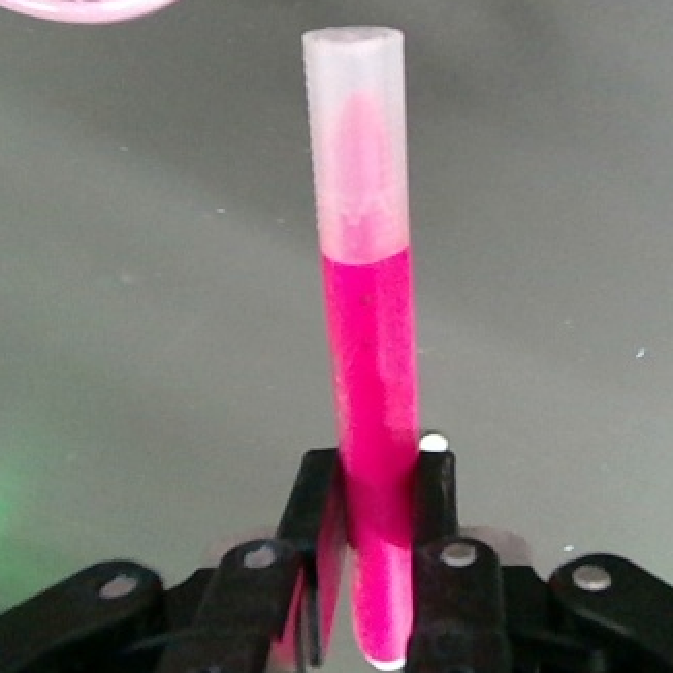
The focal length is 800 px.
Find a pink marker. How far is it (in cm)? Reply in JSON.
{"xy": [354, 65], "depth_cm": 12.2}
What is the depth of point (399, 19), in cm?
30.0
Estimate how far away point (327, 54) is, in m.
0.122
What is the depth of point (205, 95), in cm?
32.2
